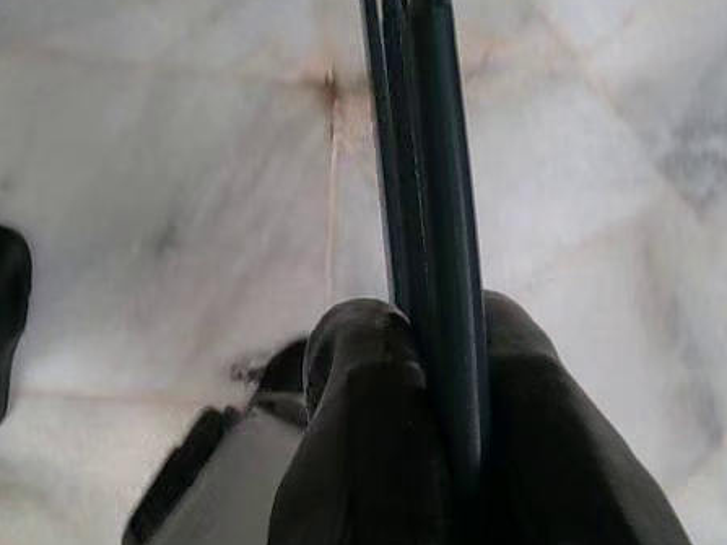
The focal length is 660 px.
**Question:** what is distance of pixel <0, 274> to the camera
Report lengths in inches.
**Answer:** Pixel <0, 274> sits 23 in from the camera.

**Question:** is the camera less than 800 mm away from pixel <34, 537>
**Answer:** yes

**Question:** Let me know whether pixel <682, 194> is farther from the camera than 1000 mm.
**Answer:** no

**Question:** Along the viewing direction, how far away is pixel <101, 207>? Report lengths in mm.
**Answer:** The camera is separated from pixel <101, 207> by 602 mm.

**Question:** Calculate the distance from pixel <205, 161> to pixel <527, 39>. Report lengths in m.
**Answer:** Measured point to point, pixel <205, 161> and pixel <527, 39> are 0.33 m apart.

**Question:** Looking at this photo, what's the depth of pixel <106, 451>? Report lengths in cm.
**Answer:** From the viewpoint of this photo, pixel <106, 451> is 61 cm away.

